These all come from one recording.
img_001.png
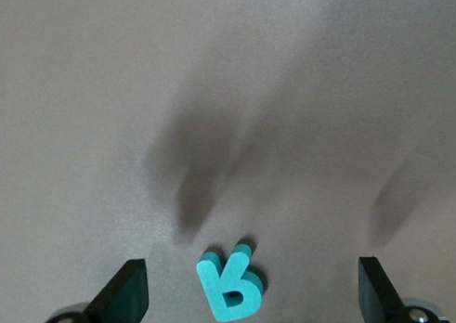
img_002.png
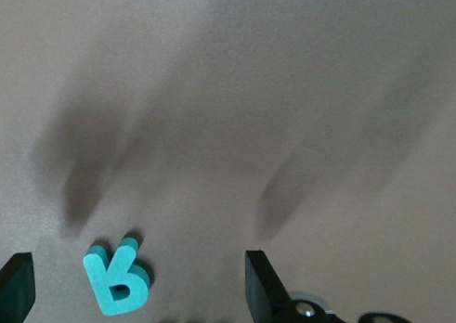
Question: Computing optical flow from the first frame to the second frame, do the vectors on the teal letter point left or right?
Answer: left

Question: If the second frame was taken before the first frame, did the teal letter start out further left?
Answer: yes

